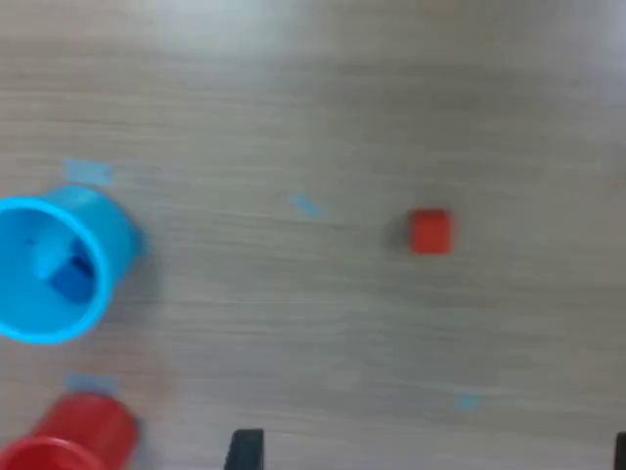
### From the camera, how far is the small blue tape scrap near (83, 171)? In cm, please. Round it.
Looks like 44 centimeters.

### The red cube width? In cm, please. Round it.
I'd put it at 3 centimeters.

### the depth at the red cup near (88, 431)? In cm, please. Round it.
The depth is 45 centimeters.

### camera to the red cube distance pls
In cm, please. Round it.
Close to 41 centimeters.

